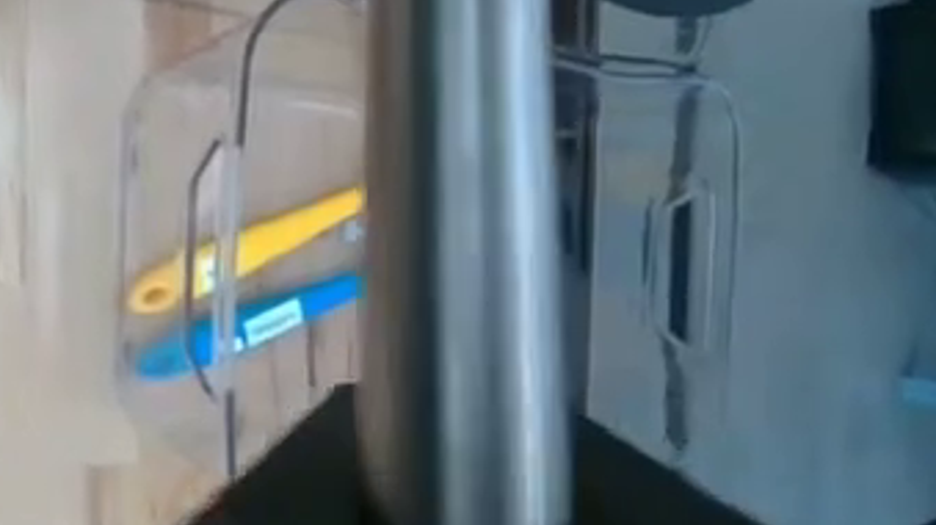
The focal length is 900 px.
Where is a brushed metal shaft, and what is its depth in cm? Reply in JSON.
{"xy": [456, 125], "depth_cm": 7.6}
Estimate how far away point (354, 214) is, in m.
0.389
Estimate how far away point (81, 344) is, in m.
0.333
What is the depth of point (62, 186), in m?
0.325
